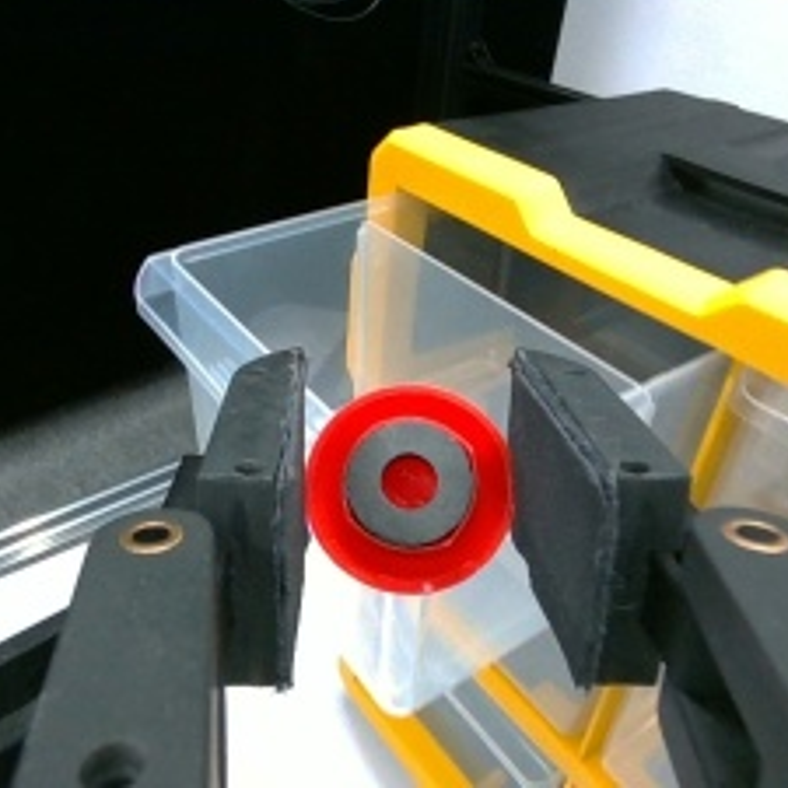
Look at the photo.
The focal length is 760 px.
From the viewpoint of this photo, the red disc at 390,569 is 8.5 cm away.
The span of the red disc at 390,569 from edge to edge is 2.3 cm.
